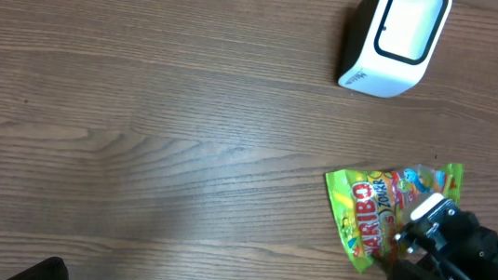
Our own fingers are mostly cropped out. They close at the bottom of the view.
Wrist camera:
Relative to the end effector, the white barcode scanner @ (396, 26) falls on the right.
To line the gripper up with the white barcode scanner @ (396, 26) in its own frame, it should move 19.8 cm to the right and 6.8 cm up.
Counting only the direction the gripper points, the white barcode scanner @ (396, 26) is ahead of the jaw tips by 31.0 cm.
